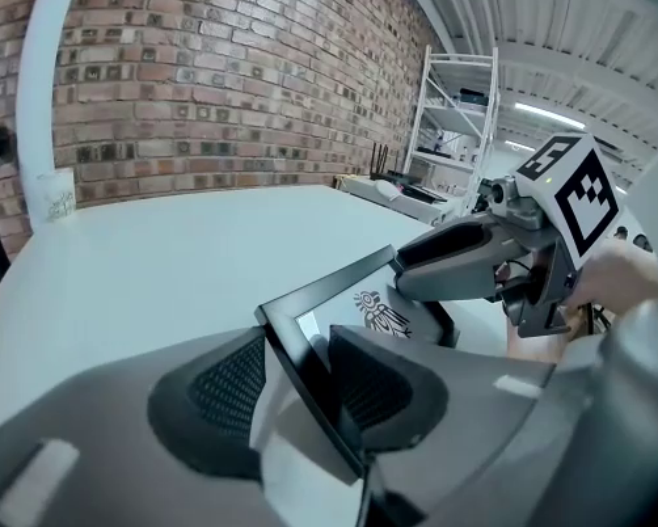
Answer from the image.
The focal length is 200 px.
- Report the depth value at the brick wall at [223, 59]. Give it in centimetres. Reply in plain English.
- In this image, the depth of the brick wall at [223, 59] is roughly 39.1 centimetres.
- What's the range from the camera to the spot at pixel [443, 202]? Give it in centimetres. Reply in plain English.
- From the lens, the spot at pixel [443, 202] is about 90.0 centimetres away.
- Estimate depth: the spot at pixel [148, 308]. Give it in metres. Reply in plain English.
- The estimated depth of the spot at pixel [148, 308] from the camera is 0.130 metres.
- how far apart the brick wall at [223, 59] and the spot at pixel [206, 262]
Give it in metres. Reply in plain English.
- The 3D distance between the brick wall at [223, 59] and the spot at pixel [206, 262] comes to 0.727 metres.
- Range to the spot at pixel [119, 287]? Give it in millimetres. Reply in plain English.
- From the viewpoint of this photo, the spot at pixel [119, 287] is 132 millimetres away.
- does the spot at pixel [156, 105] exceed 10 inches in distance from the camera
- Yep.
